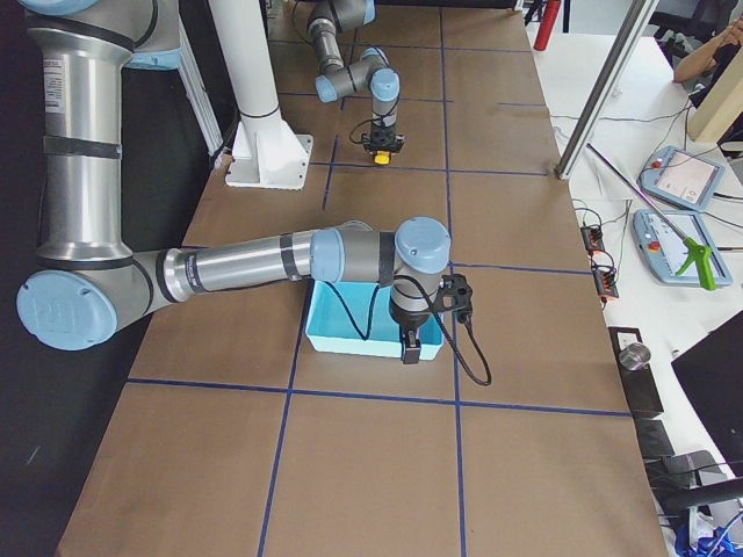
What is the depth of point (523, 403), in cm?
100.7
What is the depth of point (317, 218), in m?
1.343
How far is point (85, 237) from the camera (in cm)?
57.5
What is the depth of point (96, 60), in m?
0.541
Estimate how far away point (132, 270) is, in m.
0.634
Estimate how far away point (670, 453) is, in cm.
102.6
